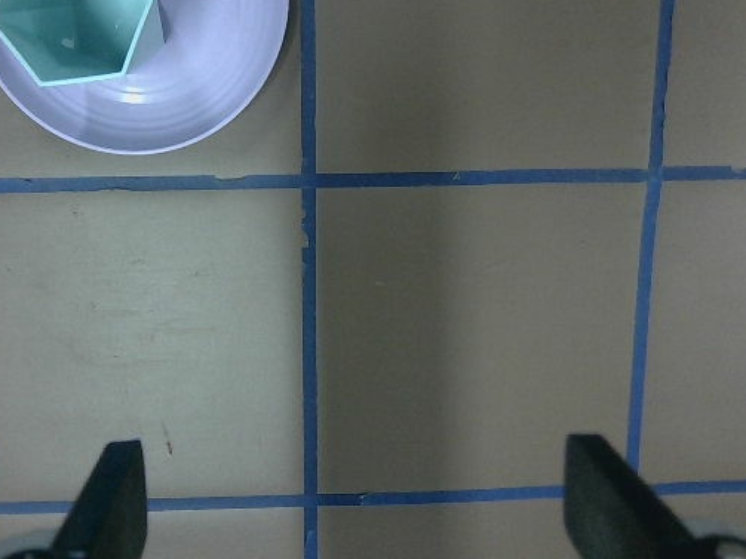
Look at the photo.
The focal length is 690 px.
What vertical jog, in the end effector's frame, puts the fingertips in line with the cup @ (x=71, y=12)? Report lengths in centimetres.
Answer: Shift 15.0 centimetres up.
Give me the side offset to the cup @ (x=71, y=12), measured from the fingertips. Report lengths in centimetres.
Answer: From here, 16.1 centimetres left.
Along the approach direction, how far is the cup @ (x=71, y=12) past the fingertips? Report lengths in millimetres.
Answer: Still 306 millimetres.
